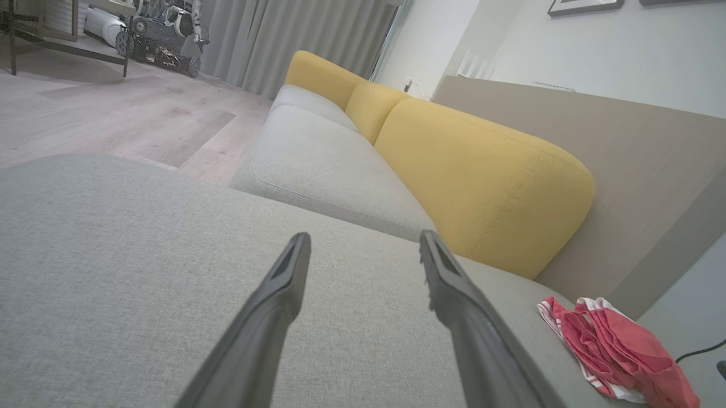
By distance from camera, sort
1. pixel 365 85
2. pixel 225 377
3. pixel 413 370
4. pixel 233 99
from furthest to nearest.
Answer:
pixel 233 99, pixel 365 85, pixel 413 370, pixel 225 377

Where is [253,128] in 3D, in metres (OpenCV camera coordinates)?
(-0.816, -0.662, 2.074)

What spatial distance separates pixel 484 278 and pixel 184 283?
48.7cm

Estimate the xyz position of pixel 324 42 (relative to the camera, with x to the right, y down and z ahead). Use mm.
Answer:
(-456, -2067, 3252)

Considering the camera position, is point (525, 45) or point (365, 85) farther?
point (365, 85)

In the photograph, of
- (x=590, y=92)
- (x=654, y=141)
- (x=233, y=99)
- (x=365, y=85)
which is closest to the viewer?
(x=654, y=141)

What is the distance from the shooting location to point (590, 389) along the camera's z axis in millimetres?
362

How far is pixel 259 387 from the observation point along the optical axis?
0.194 ft

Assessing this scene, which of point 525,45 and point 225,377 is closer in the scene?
point 225,377

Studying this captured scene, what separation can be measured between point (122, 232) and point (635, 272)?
101.4cm

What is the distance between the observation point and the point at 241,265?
11.42 inches

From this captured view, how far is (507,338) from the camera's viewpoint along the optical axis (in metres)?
0.063

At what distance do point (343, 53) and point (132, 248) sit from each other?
3.692 m

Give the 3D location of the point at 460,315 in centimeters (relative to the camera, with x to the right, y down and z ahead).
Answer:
(2.6, 2.6, 7.3)

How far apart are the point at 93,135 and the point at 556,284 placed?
1.760 m

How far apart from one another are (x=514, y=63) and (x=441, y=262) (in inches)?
78.92

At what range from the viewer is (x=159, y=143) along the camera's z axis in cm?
125.7

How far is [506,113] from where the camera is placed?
1209 mm

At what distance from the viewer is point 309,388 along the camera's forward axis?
0.212m

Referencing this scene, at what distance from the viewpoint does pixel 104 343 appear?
0.587 feet

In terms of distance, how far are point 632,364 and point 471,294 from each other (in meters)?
0.481

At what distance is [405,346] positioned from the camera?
286 millimetres
